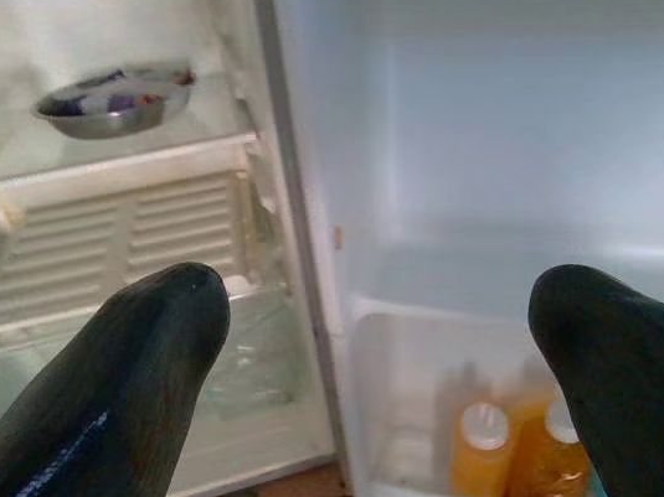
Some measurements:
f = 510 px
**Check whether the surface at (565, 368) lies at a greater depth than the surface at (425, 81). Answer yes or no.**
no

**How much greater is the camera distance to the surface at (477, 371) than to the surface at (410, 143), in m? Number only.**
0.121

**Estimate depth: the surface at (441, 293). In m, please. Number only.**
0.296

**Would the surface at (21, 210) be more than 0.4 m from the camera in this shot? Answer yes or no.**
yes

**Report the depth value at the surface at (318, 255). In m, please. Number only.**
0.264

